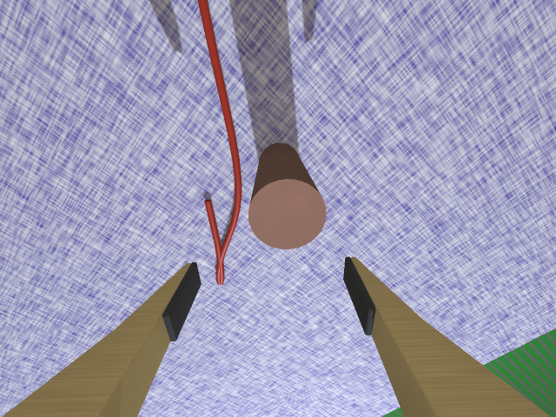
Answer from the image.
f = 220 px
Q1. Next, the distance between the point at (x=395, y=63) and the cylinder seen at (x=285, y=200). Measure in cm. Digits only.
A1. 11.6

Q2. How far away does the cylinder seen at (x=285, y=200) sit from the point where this was shot in cm? Digits only.
A2. 7.7

Q3. Which object lies further away from the lens, the point at (x=270, y=263) or the point at (x=275, y=347)?
A3. point at (x=275, y=347)

Q4. What's nearer the camera in this picture, the point at (x=371, y=133) or the point at (x=379, y=364)?
A4. point at (x=371, y=133)

Q5. Looking at this photo, what's the depth of the point at (x=395, y=63) in cm? Digits only.
A5. 13.0

Q6. Am I right that the point at (x=39, y=234) is closer to the camera than the point at (x=512, y=106), or not? Write 1 for yes and 0 for no.
A6. 0

